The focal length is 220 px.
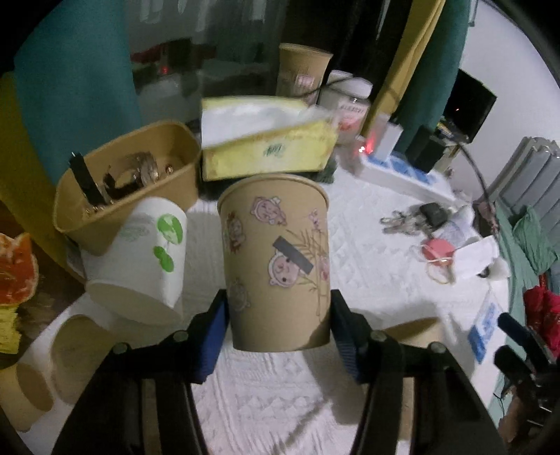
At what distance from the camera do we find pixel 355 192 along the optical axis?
0.268 metres

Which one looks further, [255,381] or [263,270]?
[255,381]

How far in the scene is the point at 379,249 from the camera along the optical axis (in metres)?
0.223

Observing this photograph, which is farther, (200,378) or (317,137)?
(317,137)

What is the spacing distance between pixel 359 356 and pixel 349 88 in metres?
0.320

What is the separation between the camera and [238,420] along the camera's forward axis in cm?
11.8

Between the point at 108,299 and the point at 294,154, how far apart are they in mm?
199

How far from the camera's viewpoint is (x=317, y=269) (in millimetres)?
108

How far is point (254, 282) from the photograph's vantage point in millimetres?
104

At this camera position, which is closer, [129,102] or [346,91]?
[129,102]

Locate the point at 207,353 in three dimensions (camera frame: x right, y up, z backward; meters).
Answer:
(-0.029, -0.047, -0.076)

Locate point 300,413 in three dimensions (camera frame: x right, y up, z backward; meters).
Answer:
(0.019, -0.138, -0.127)

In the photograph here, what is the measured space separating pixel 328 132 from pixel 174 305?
7.89 inches

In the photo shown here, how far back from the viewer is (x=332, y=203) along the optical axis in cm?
25.1

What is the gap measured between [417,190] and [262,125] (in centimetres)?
25.2

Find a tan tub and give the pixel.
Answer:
(126, 182)

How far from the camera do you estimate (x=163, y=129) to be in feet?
0.692

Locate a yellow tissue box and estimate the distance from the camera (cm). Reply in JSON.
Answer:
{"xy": [270, 146], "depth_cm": 18.4}

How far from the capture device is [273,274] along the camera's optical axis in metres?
0.103
